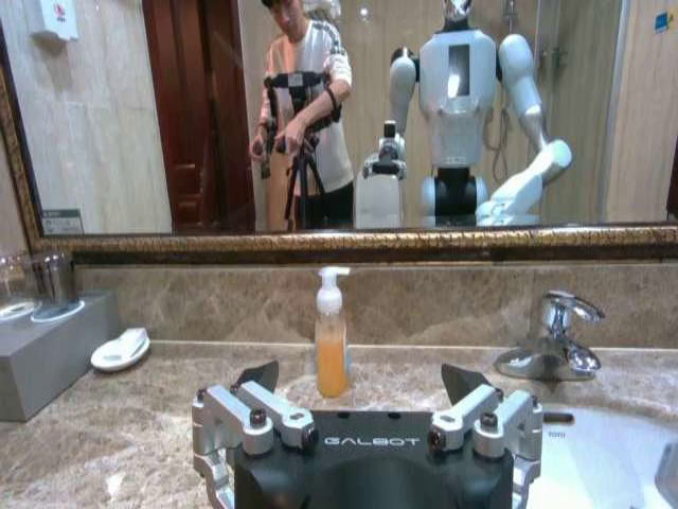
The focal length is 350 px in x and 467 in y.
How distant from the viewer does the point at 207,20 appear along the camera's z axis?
1.835 m

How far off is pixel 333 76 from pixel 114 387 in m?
1.250

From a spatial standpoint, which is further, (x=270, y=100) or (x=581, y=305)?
(x=270, y=100)

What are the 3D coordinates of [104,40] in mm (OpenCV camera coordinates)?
(-718, -485, 1011)

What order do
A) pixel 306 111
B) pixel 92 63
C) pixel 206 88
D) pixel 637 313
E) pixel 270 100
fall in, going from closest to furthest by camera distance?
1. pixel 637 313
2. pixel 92 63
3. pixel 306 111
4. pixel 270 100
5. pixel 206 88

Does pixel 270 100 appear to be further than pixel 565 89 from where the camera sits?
No

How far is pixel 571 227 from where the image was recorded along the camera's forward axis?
1.942 feet

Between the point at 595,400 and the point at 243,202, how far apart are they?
183.2 cm

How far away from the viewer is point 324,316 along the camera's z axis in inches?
21.45

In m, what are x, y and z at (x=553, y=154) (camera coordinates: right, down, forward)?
(0.678, -0.255, 1.117)

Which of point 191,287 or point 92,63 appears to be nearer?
point 191,287

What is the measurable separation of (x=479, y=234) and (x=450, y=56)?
2.664 feet

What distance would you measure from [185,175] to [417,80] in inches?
54.70

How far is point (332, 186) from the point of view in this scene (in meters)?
1.678

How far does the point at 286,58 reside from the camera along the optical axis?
1.666 metres

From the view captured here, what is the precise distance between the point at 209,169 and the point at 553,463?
1.931 m

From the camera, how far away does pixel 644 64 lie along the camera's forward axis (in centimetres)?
179.9

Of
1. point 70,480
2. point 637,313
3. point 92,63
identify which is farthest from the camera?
point 92,63

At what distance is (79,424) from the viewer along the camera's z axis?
523 mm

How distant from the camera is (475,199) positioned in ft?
4.209

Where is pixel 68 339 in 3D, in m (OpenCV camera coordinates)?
(-0.495, 0.109, 0.607)

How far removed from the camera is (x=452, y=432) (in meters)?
0.122

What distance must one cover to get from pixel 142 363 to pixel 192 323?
0.102 m
